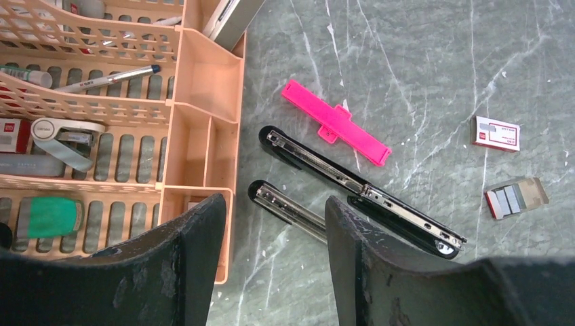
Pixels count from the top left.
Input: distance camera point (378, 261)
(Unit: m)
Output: 0.068 m
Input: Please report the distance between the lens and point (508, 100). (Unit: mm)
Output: 433 mm
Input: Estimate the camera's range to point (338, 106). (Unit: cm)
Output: 38.3 cm
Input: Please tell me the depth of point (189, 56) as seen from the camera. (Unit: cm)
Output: 32.6 cm
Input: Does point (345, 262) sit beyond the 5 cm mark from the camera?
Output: Yes
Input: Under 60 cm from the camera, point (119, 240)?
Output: Yes
